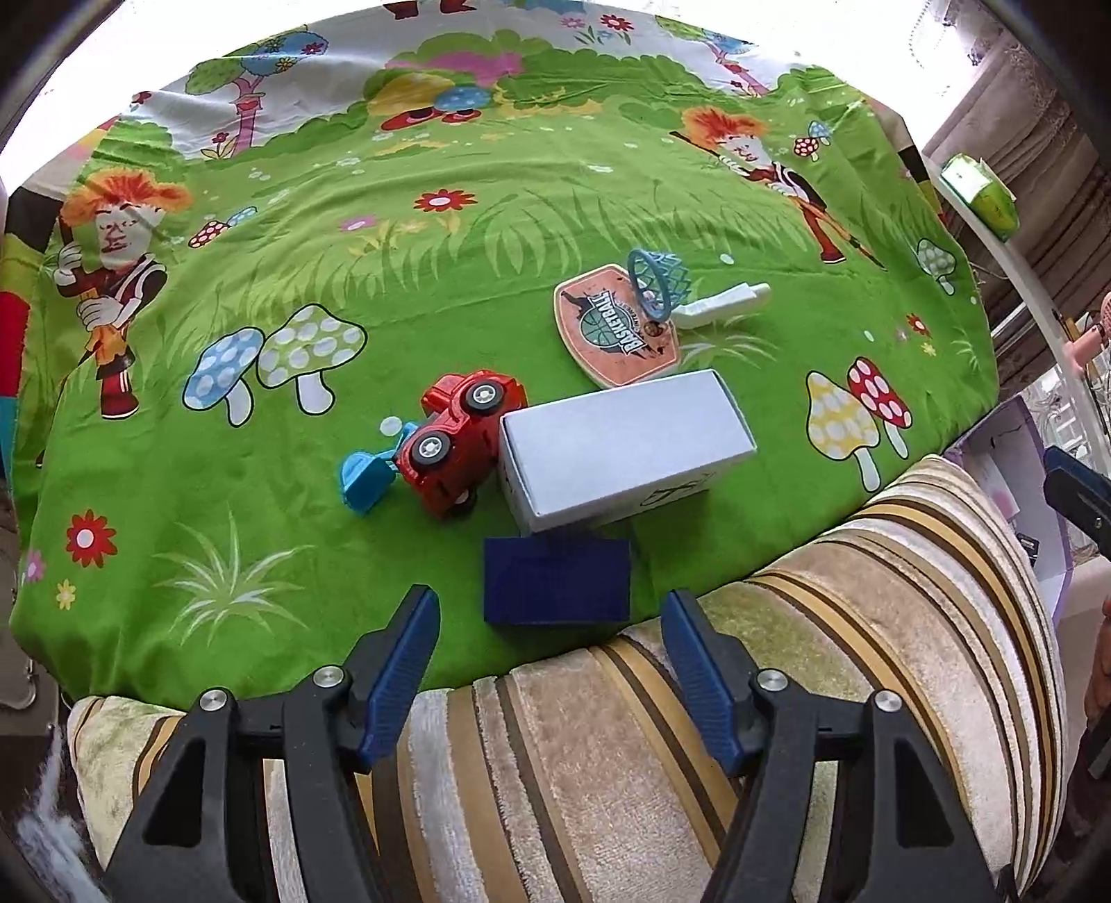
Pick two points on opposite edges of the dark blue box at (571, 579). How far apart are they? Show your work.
Actual size ≈ 4.8 cm
Opposite edges: (483, 579), (630, 579)
Size in the image = 630 − 483 = 147 px
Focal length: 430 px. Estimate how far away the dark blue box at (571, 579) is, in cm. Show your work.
Depth = focal length × actual size ÷ size in the image = 430 × 4.8 ÷ 147 = 14.0 cm
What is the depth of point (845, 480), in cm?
18.7
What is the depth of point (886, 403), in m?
0.213
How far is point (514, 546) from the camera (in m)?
0.136
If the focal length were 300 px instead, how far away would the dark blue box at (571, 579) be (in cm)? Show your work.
Depth = focal length × actual size ÷ size in the image = 300 × 4.8 ÷ 147 = 9.8 cm
